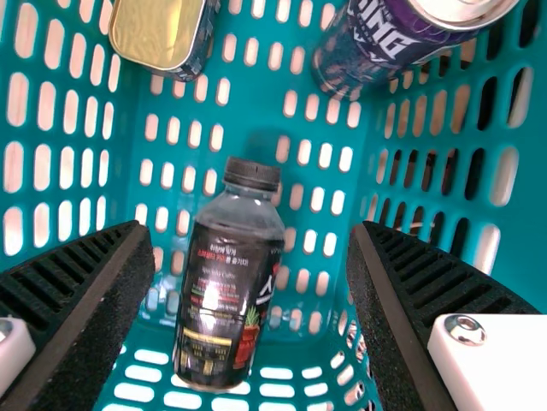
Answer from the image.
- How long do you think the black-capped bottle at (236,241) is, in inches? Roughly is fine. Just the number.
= 6
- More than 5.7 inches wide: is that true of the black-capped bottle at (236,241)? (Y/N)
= N
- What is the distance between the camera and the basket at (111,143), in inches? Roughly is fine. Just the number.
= 10
